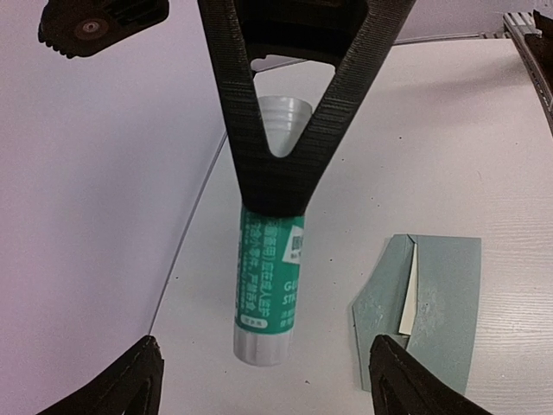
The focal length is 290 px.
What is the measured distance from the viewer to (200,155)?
68.9cm

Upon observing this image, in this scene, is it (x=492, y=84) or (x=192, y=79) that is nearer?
(x=492, y=84)

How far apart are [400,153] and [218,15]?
459mm

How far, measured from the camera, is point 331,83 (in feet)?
0.224

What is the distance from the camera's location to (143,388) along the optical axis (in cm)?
7.7

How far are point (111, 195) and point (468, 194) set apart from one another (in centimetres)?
60.2

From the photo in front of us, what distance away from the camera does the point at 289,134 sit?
80 millimetres

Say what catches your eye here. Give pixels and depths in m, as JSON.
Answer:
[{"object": "envelope", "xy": [441, 303], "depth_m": 0.317}, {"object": "glue stick", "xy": [269, 277], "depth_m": 0.080}]

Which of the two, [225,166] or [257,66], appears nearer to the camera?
[225,166]

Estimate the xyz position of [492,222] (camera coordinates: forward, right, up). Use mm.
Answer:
(326, 312, -28)

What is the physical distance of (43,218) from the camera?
384 millimetres

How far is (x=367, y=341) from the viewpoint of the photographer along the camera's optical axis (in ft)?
1.115

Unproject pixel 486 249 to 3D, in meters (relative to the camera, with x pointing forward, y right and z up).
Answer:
(0.316, 0.293, -0.063)

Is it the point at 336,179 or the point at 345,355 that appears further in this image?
the point at 336,179

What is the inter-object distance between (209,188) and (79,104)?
33.7cm

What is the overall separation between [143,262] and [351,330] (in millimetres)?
416

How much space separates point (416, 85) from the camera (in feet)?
1.668

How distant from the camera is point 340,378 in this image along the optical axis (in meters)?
0.333
